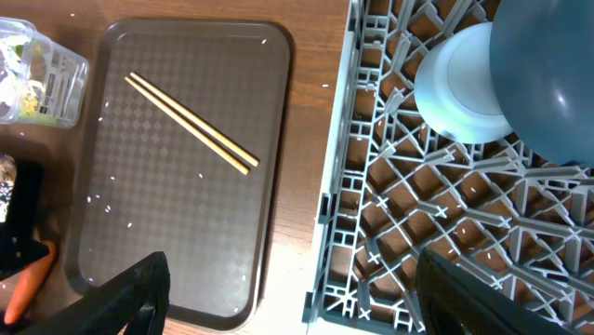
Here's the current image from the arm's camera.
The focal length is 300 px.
Under 20 centimetres from the camera, the surface at (403, 20)? Yes or no?
Answer: no
What depth would a depth sensor at the camera report for the surface at (365, 170), in centimeters?
Answer: 36 centimetres
Depth reading at the surface at (445, 179), in centimeters?
Answer: 35 centimetres
Where along the depth axis is the surface at (405, 241), counting from the camera, in centimeters?
Answer: 36 centimetres
Please determine whether the surface at (507, 125) is closer to the camera than the surface at (193, 107). Yes or no?
Answer: yes
the camera and the surface at (122, 254) less than 26 centimetres apart? Yes or no?
Answer: no
From the surface at (193, 107), how far is the surface at (403, 20), in centimeters?
Answer: 29 centimetres
